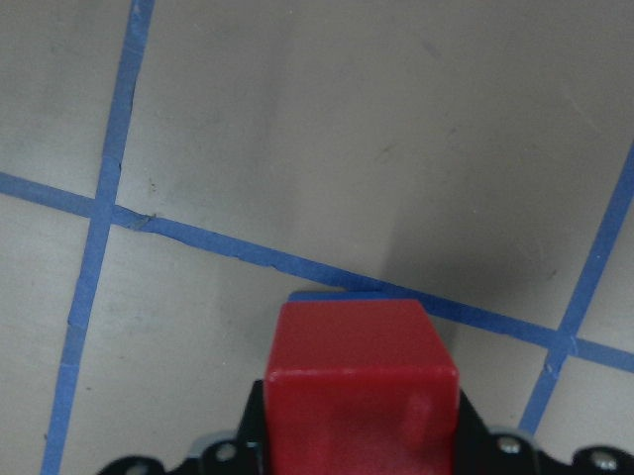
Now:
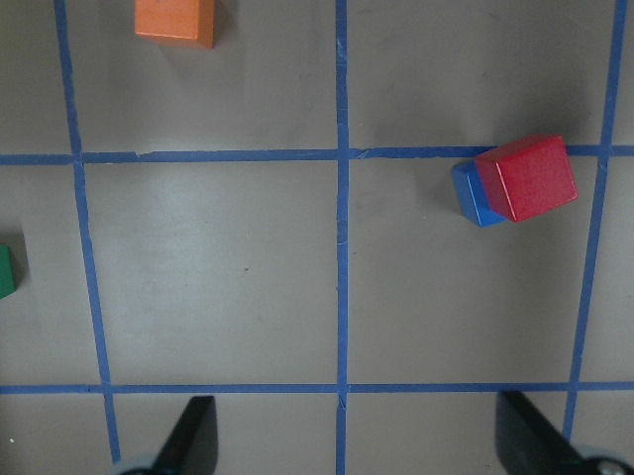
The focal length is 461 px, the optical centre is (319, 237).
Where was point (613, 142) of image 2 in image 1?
[580, 334]
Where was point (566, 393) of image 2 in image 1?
out of view
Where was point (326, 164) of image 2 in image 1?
[69, 219]
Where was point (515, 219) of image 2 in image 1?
out of view
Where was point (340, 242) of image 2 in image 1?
[66, 363]
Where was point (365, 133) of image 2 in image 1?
[149, 190]
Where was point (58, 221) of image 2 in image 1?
out of view
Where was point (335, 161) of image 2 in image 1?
[86, 219]
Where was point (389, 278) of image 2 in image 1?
[141, 447]
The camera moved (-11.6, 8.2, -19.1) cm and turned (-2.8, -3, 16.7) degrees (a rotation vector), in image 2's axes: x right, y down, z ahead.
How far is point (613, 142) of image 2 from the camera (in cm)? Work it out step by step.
Same point in image 1: (580, 334)
Lens distortion: small
Corrected for the turn = (580, 334) rotated by (2.8, 3, -16.7) degrees = (625, 229)
Shift in y = 229 − 142 = 87 px
Pixels from centre = 229 − 237 = -8 px
Depth = (focal length × move down − pixels from centre × move ahead) ÷ shift = (461 × 8.2 − (-8) × (-19.1)) ÷ 87 = (3780.2 − 152.8) ÷ 87 = 3627.4 ÷ 87 = 41.7 cm
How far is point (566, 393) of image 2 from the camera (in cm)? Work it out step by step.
Same point in image 1: out of view, so can't triangulate
Depth ≈ 47.4 cm
